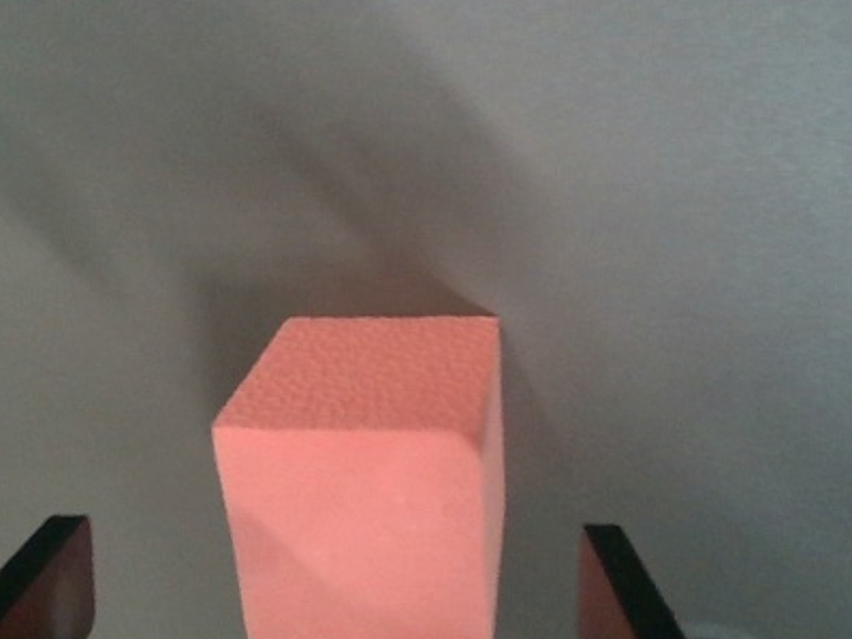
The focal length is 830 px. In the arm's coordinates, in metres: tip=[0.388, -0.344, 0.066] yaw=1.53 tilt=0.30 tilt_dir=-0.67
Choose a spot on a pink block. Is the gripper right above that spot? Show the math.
Pink block: pixel (355, 441)
Going straight down, the gripper lands at: (354, 515)
Offset right in the picture ≈ 0.001 m
Offset up in the picture ≈ 0.018 m
Picture right, in the arm's axes = (cos(yaw), sin(yaw)) = (cos(1.53), sin(1.53)) = (0.041, 0.999)
Picture up, in the arm's axes = (-sin(yaw), cos(yaw)) = (-0.999, 0.041)
Move = offset right * picture right + offset up * picture up = 0.001 * (0.041, 0.999) + 0.018 * (-0.999, 0.041) = (-0.018, 0.002) m
New position = tip + move = (0.388, -0.344) + (-0.018, 0.002) = (0.370, -0.342) m
Distance to move = sqrt((-0.018)^2 + 0.002^2) = 0.018 m
Lined up (within 0.02 m)? 0.018 < 0.02, so yes
